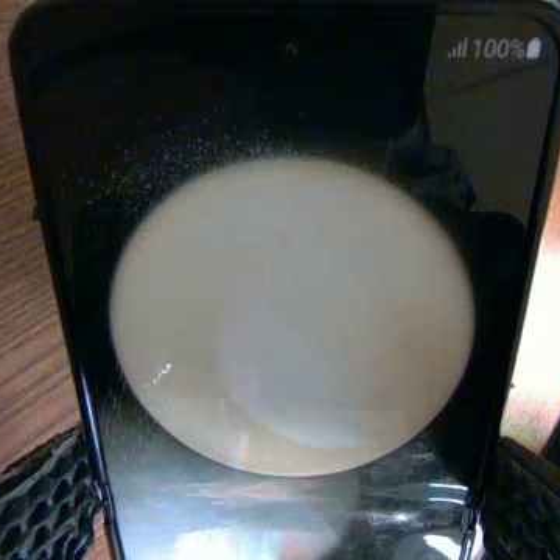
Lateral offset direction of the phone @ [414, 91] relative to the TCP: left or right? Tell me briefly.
The phone? right.

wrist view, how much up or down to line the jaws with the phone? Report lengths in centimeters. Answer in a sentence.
It's 6.5 centimeters up.

